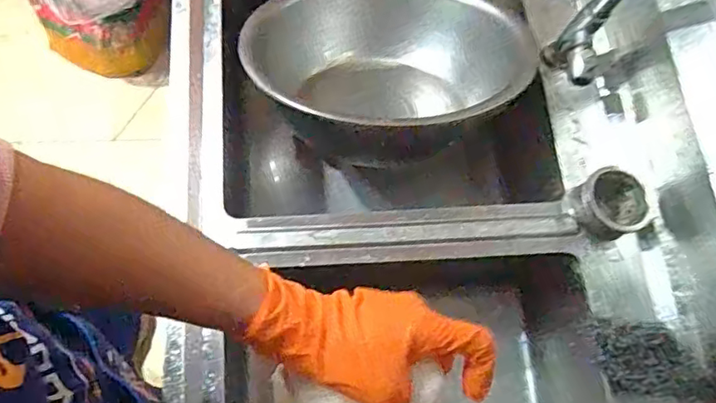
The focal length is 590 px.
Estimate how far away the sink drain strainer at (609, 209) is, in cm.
65.6
